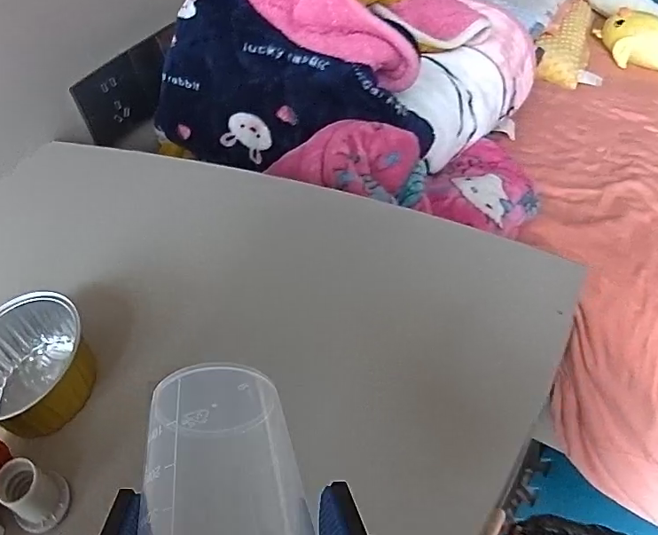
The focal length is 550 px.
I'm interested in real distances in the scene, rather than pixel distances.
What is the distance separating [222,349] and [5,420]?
0.115 metres

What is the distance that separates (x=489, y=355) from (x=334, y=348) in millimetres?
75

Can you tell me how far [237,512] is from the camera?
8.9 centimetres

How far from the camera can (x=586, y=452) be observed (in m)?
0.752

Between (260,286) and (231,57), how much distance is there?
0.981 feet

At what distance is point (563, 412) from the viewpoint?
0.739m

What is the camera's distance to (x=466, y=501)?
199 mm

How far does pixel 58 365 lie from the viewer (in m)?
0.274

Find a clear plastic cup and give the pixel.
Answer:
(224, 481)

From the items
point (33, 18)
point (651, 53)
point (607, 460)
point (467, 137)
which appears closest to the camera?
point (33, 18)

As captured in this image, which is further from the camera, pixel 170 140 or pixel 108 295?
pixel 170 140

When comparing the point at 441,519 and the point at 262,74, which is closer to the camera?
the point at 441,519

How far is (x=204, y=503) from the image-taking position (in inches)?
3.52

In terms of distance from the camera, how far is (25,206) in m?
0.413

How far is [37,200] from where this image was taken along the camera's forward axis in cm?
41.4

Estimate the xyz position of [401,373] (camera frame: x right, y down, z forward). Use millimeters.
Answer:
(34, 48, 247)

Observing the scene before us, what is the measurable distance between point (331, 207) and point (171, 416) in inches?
9.61

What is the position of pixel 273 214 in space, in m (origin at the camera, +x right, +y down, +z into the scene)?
(-0.034, -0.034, 0.342)
